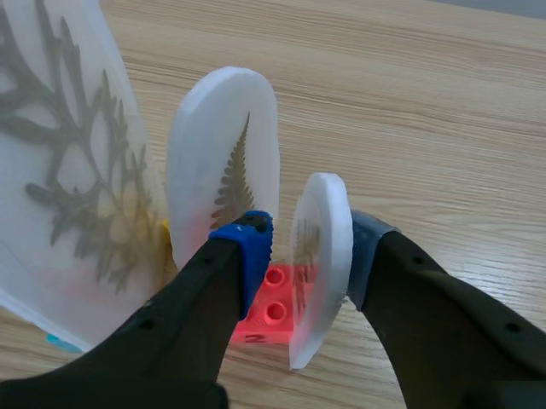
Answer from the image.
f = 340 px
depth of pixel x=244, y=53 (inches) = 11
sensor-to-pixel x=362, y=106 distance (inches) = 10
lens-to-pixel x=394, y=140 distance (inches) = 9
distance from camera to the red studded brick near x=271, y=309 (inches) = 5
3D distance between the red studded brick near x=271, y=309 and pixel x=412, y=77 (inches) = 10
pixel x=284, y=43 distance to camera (inches) = 11
